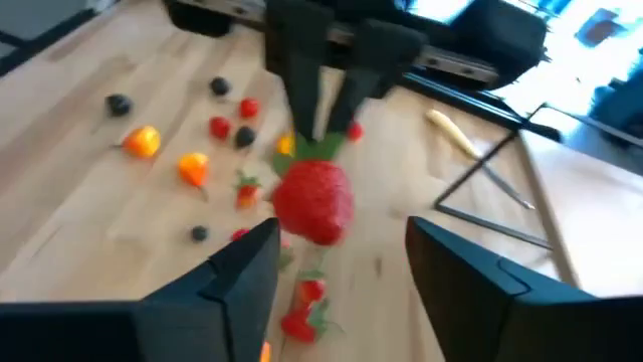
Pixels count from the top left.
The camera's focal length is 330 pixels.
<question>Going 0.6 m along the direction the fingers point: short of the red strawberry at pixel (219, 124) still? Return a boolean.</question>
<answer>False</answer>
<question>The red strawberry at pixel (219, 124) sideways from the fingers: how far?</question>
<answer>0.125 m left, more or less.</answer>
